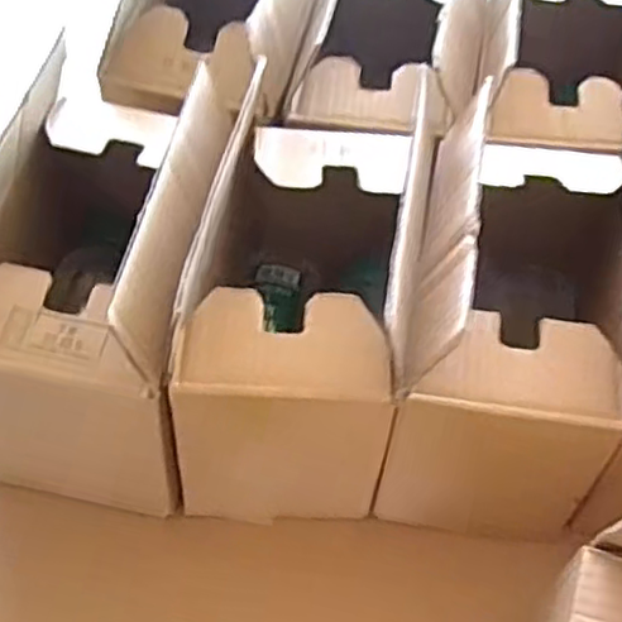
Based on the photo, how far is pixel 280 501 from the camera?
0.556 meters

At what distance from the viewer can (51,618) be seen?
518 mm

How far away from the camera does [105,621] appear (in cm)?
52.8

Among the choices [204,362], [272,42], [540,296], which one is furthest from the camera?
[540,296]

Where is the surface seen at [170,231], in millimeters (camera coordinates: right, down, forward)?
(-77, -43, 457)

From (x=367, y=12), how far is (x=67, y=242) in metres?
0.306

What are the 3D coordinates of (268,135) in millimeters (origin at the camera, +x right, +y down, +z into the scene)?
(-30, -122, 585)

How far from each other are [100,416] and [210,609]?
150mm

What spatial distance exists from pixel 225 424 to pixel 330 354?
84 millimetres

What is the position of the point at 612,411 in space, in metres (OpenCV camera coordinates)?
(0.169, 0.056, 0.458)

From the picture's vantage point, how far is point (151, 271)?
0.441 meters

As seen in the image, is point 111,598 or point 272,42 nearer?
point 111,598

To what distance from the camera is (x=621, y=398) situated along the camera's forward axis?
0.461m

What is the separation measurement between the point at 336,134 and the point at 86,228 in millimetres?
212

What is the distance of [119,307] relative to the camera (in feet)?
1.379

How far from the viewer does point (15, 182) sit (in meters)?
0.538

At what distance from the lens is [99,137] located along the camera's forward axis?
22.16 inches

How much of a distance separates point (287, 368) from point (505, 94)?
11.50 inches

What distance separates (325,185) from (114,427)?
21.5 centimetres

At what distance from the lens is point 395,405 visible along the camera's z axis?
1.530ft

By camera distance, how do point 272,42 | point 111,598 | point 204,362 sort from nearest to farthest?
point 204,362
point 111,598
point 272,42

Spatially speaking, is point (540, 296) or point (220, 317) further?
point (540, 296)

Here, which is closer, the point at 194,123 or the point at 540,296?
the point at 194,123
